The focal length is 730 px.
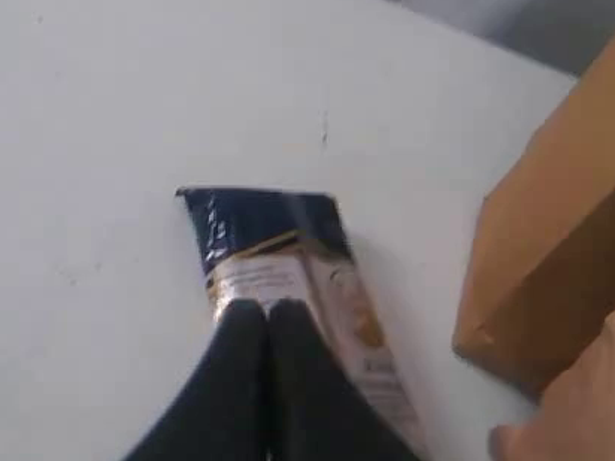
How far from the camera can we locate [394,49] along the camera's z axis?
2.184ft

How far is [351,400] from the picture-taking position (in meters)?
0.088

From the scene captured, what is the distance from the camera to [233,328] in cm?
10.5

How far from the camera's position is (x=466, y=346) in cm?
41.8

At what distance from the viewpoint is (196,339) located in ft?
1.150

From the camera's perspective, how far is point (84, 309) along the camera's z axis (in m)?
0.334

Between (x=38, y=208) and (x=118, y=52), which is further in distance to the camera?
(x=118, y=52)

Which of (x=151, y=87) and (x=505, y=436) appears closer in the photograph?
(x=505, y=436)

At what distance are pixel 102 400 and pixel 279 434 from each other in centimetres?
24.1

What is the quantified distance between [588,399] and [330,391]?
10.92 inches

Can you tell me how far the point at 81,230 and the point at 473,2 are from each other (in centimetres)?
60.7

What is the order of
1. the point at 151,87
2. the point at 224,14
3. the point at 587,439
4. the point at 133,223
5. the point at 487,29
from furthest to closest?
the point at 487,29 > the point at 224,14 > the point at 151,87 > the point at 133,223 > the point at 587,439

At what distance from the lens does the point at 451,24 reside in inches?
33.26

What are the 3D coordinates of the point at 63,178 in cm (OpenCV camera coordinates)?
(-12.9, -2.7, 38.2)

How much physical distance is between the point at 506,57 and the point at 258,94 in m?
0.349

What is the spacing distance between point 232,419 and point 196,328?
0.907 ft

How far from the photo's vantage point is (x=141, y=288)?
35.6 centimetres

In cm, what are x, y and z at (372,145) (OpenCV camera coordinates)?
(4.7, -6.2, 53.7)

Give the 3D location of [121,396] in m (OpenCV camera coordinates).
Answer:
(-0.078, 0.069, 0.314)

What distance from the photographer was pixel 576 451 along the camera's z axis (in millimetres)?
337

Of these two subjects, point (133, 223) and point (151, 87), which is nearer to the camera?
point (133, 223)

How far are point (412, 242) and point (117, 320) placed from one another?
21.2cm

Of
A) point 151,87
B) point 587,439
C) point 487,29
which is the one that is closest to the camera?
point 587,439
